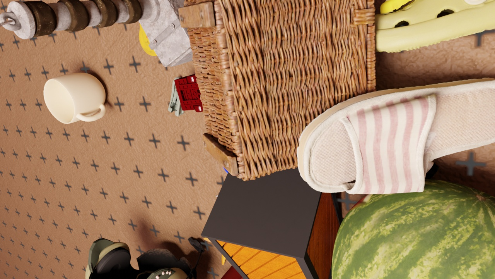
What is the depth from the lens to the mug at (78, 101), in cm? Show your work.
Edge pixels: (43, 97), (105, 97)
True size across the view ≈ 13.5 cm
Apparent size = 105 − 43 = 62 px
Focal length ≈ 350 px
Depth = focal length × true size / apparent size = 350 × 13.5 / 62 = 76.2 cm
